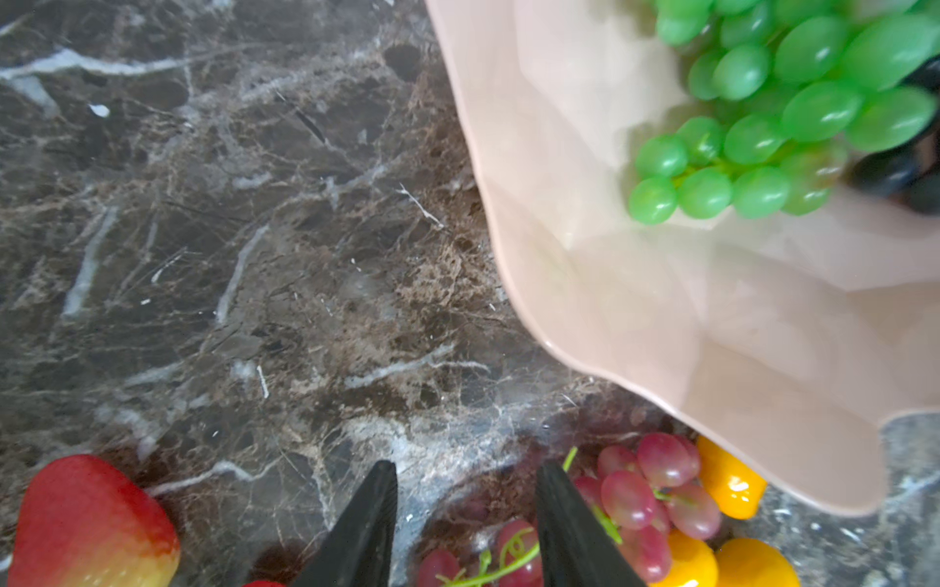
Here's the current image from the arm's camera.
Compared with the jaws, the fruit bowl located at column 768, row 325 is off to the right.
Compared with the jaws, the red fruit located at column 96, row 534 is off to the left.
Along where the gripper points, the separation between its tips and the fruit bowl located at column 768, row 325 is 5 centimeters.
